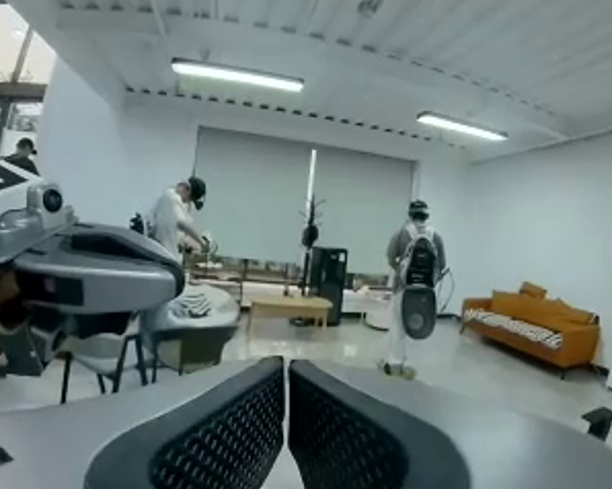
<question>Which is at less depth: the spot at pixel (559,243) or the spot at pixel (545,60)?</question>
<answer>the spot at pixel (545,60)</answer>
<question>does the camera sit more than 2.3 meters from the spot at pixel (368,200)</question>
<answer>yep</answer>
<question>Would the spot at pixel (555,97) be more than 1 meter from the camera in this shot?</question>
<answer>yep</answer>
